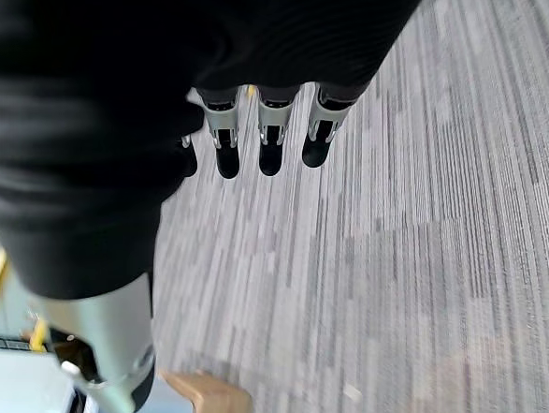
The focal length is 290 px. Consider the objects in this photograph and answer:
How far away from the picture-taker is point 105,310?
6.4 cm

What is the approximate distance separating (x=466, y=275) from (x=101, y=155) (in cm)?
58.4

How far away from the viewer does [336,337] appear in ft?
2.057

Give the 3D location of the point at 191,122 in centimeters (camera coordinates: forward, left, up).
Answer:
(6.6, 1.9, 1.9)

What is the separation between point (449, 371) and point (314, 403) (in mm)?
280

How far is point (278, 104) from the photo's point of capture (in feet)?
0.443

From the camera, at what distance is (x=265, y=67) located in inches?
3.08

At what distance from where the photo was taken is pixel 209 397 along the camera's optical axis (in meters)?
0.719

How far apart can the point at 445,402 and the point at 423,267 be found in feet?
0.698

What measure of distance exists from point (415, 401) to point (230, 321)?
529 mm

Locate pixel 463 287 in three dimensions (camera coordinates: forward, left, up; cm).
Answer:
(50.4, -31.1, -13.3)

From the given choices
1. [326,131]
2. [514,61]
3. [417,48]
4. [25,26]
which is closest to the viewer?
[25,26]

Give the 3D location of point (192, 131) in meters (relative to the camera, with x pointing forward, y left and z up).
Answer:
(0.068, 0.019, 0.017)

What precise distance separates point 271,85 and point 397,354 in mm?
585

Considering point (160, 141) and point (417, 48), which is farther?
point (417, 48)

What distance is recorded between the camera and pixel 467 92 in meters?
0.610

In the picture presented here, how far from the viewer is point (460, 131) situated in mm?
593

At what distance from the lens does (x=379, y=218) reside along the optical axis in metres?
0.649

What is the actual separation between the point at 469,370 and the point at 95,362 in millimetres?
562

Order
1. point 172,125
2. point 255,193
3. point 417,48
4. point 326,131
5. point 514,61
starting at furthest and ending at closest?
point 255,193
point 417,48
point 514,61
point 326,131
point 172,125

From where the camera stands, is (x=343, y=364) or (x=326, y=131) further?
(x=343, y=364)

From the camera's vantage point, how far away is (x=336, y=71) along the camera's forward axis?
0.273 feet

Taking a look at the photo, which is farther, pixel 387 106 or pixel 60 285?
pixel 387 106
